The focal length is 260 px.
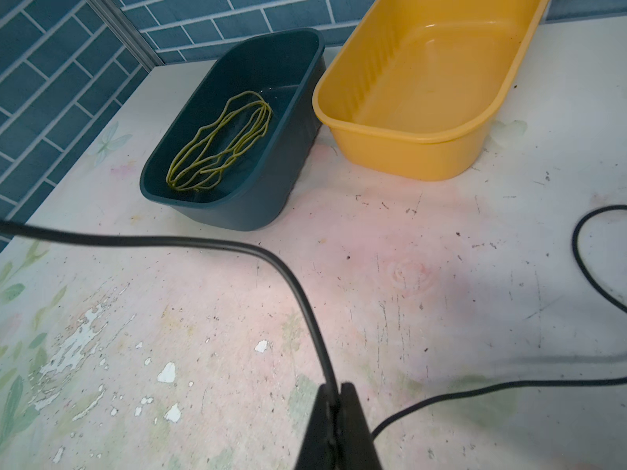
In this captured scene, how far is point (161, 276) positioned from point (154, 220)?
0.304 ft

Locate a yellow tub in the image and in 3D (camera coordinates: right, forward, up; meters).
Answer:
(419, 89), at (0.123, 0.300, 0.155)

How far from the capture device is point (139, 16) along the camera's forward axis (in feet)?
2.00

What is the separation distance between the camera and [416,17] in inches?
13.02

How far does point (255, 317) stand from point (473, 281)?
188mm

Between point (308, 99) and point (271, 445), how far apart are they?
29.9 cm

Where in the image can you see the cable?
(586, 276)

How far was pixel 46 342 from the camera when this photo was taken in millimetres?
346

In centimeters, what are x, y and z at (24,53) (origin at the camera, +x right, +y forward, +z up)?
(-51.7, 53.9, 30.5)

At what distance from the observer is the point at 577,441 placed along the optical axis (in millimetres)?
133

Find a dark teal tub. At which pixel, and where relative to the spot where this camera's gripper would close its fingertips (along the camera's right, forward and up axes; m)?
[261,195], offset (-0.054, 0.162, 0.088)

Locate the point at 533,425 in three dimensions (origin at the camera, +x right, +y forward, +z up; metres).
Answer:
(0.131, 0.143, -0.106)

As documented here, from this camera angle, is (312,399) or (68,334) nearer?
(312,399)

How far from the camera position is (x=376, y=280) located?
22.1 centimetres

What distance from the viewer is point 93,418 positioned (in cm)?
26.8

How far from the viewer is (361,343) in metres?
0.20

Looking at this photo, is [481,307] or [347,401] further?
[481,307]

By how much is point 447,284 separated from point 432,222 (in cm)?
5.4

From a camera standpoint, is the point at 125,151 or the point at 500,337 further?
the point at 125,151

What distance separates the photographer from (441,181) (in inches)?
9.43
